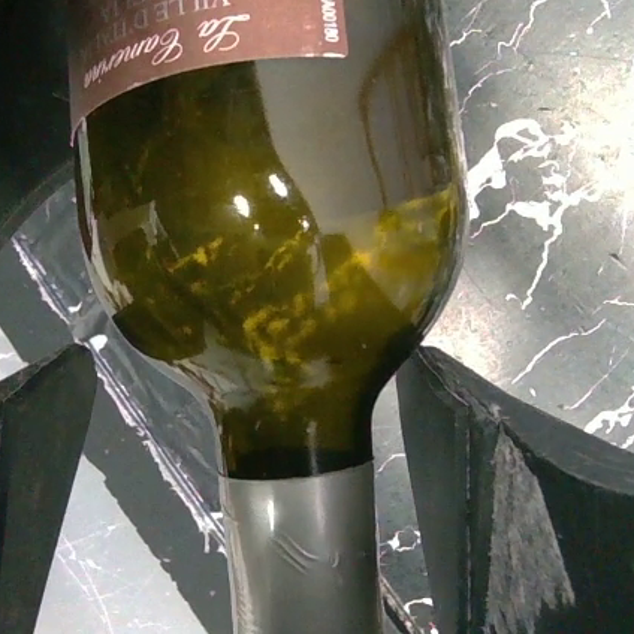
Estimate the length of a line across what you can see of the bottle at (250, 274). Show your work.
Actual size: about 6.9 cm
Edge pixels: (94, 285), (459, 260)
Size in pixels = sqrt((459 - 94)^2 + (285 - 260)^2) = 366 px
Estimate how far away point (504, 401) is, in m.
0.10
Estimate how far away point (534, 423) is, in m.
0.10
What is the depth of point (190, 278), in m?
0.11
